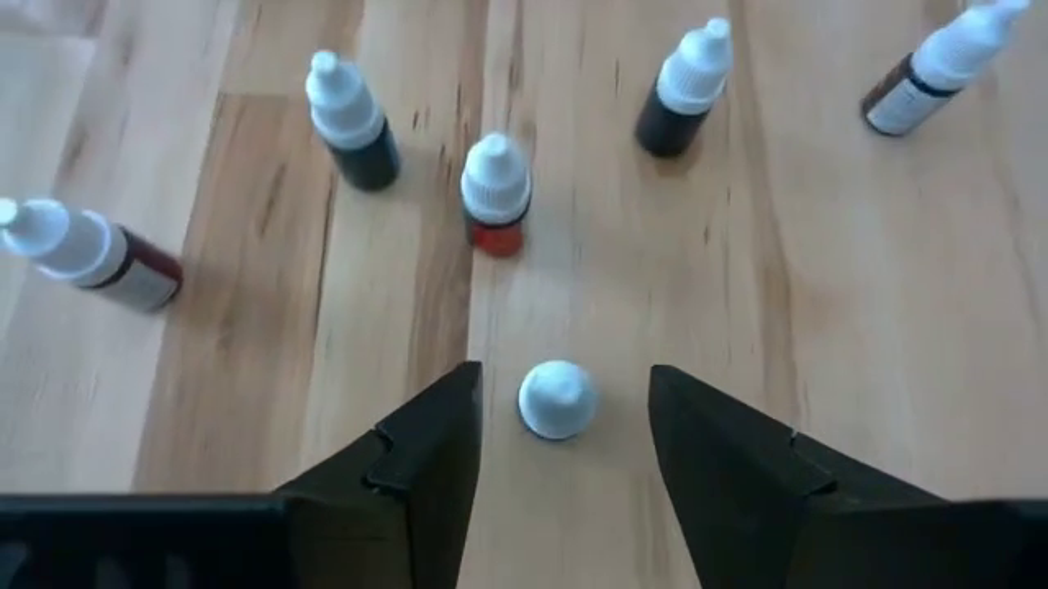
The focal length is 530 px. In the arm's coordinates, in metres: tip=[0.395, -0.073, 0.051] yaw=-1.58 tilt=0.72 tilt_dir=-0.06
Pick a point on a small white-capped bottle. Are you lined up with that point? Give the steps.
Small white-capped bottle: pixel (496, 170)
Where the gripper would land, going straight down: (577, 391)
Offset right in the picture ≈ -0.017 m
Offset up in the picture ≈ 0.051 m
Picture right, in the arm's axes = (cos(yaw), sin(yaw)) = (cos(-1.58), sin(-1.58)) = (-0.009, -1.000)
Picture up, in the arm's axes = (-sin(yaw), cos(yaw)) = (1.000, -0.009)
Move = offset right × picture right + offset up × picture up = -0.017 × (-0.009, -1.000) + 0.051 × (1.000, -0.009) = (0.051, 0.017) m
New position = tip + move = (0.395, -0.073) + (0.051, 0.017) = (0.446, -0.056) m
Distance to move = √(0.051² + 0.017²) = 0.054 m
Lined up (within 0.02 m)? 0.054 ≥ 0.02, so no
